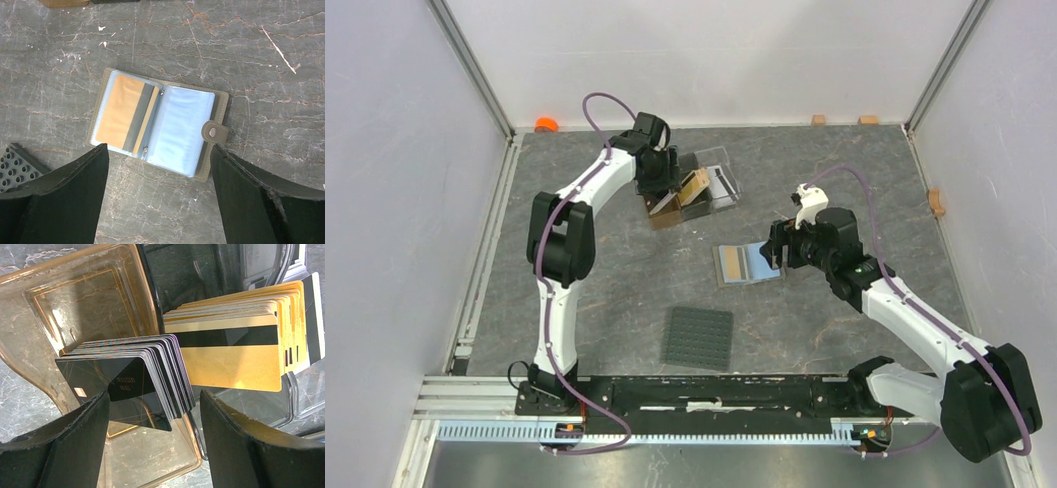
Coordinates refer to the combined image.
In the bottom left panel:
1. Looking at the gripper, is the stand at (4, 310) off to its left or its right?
It's left for the stand at (4, 310).
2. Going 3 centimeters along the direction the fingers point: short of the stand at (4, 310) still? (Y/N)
Y
